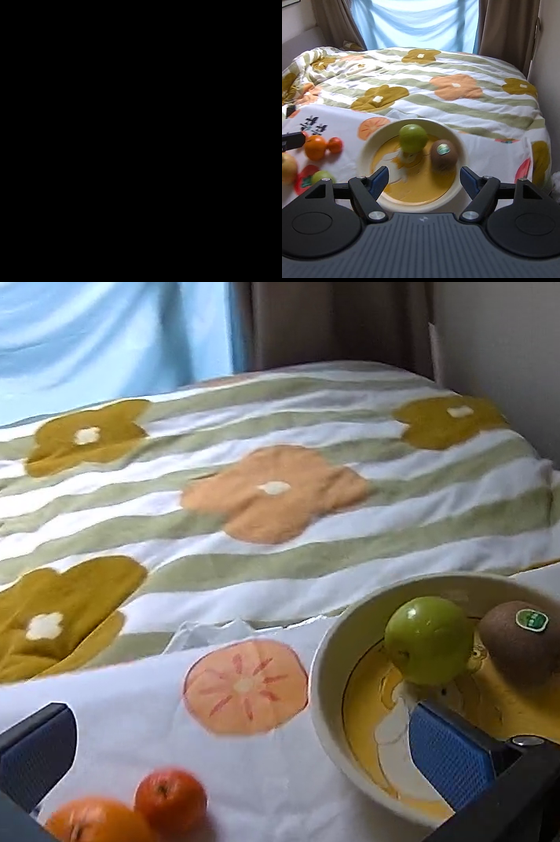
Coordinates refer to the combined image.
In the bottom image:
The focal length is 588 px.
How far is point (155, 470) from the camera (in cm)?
103.0
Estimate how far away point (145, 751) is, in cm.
35.1
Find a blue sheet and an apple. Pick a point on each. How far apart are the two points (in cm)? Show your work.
Blue sheet: pixel (2, 293), depth ≈ 132.8 cm
Apple: pixel (429, 640), depth ≈ 33.4 cm
Gap in the image plane ≈ 108.8 cm
Depth gap = 132.8 - 33.4 = 99.4 cm
Total distance = sqrt(gap in the image plane^2 + depth gap^2) = sqrt(108.8^2 + 99.4^2) = 147.4 cm
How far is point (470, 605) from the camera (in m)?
0.39
